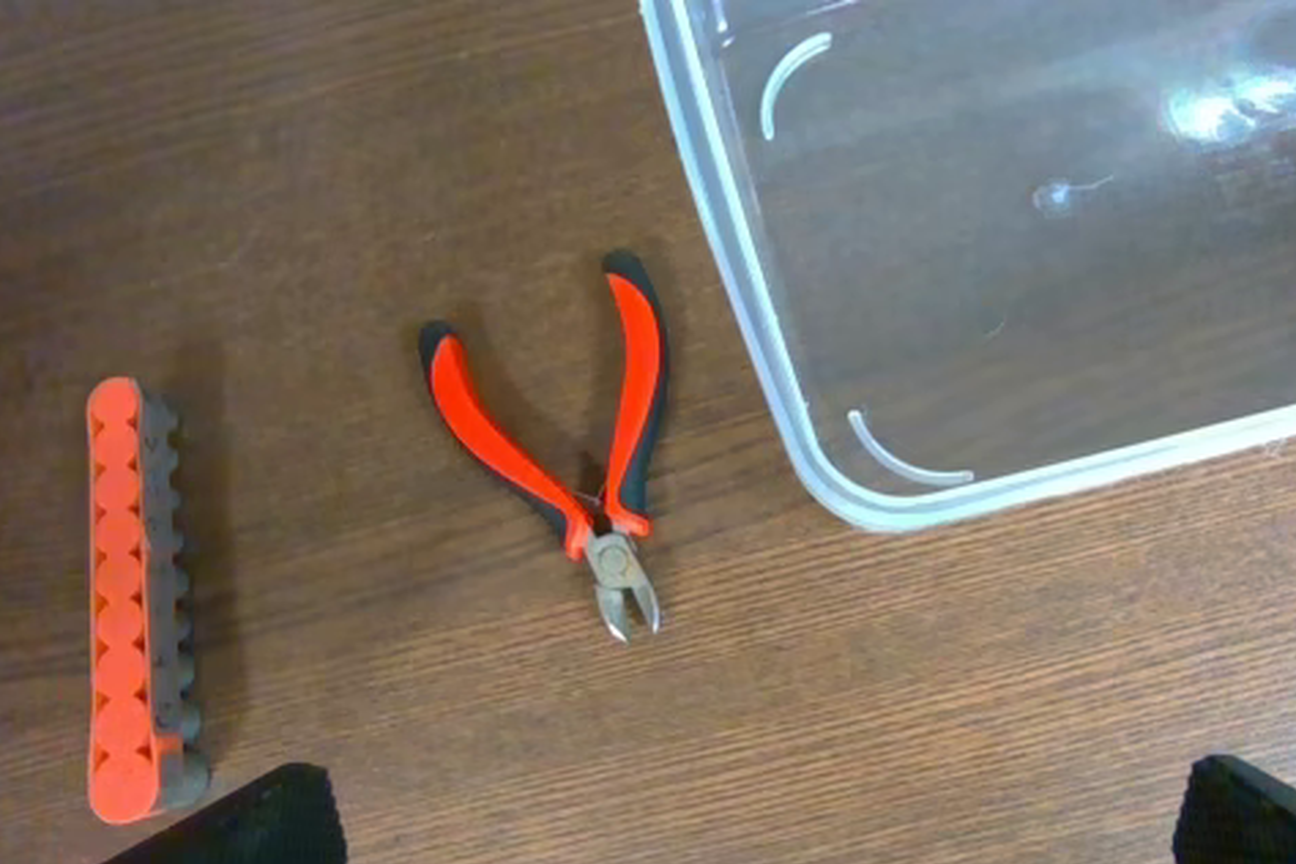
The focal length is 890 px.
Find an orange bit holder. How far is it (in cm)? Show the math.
Pixel: (146, 769)
Endpoints: (149, 397), (149, 813)
Span in the image = 813 - 397 = 416 px
Real span ≈ 11.5 cm
Distance from the camera = focal length × real span / span in the image = 890 × 11.5 / 416 = 24.6 cm
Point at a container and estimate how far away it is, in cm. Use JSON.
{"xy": [1125, 236], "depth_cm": 25.7}
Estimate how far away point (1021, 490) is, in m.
0.246
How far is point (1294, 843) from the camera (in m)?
0.076
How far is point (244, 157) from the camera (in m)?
0.286
